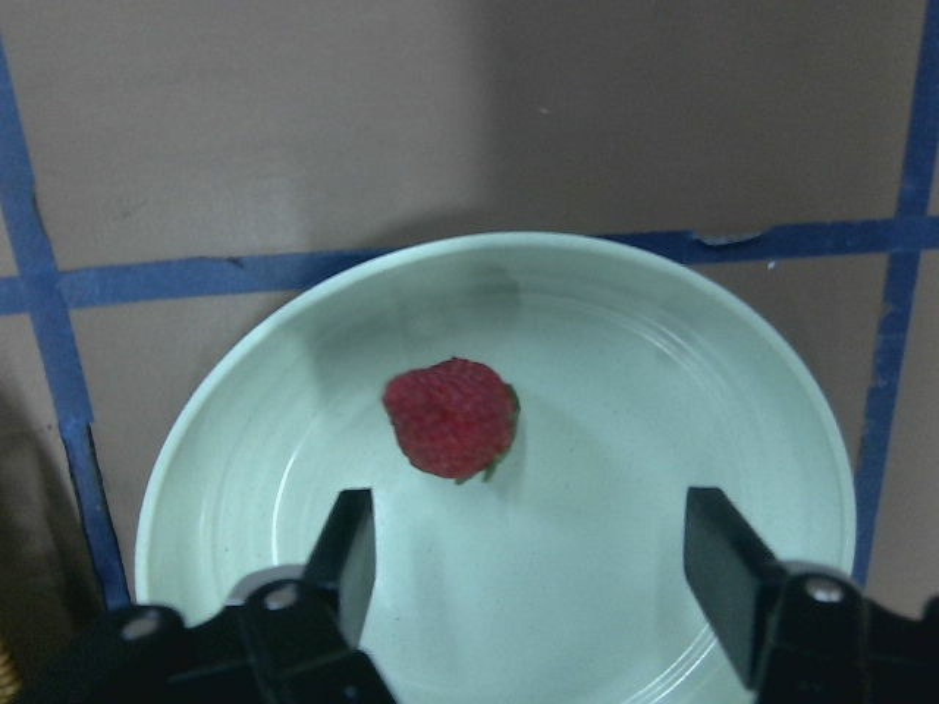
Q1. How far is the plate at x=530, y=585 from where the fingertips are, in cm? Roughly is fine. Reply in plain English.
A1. Estimated at 6 cm.

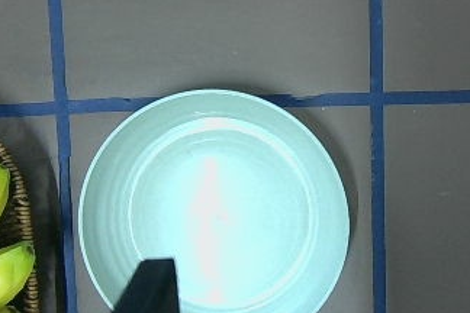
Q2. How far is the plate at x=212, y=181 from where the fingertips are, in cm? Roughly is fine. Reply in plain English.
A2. Estimated at 37 cm.

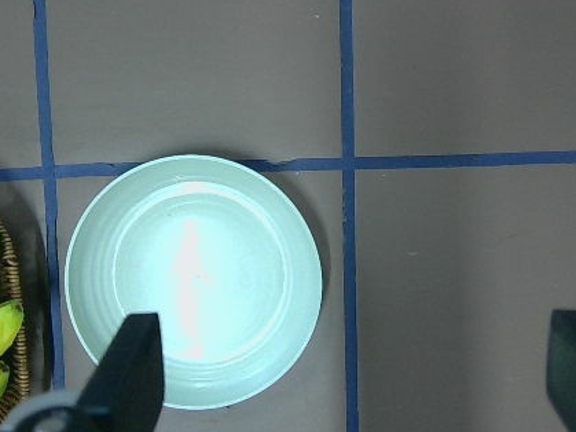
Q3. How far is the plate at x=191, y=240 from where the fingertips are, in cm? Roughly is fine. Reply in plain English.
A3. Estimated at 37 cm.

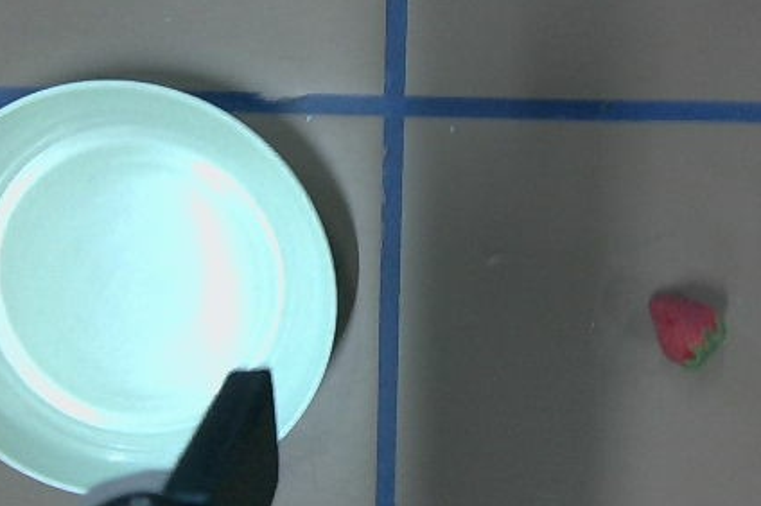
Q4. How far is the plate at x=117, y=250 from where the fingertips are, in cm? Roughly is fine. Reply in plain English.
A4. Estimated at 30 cm.

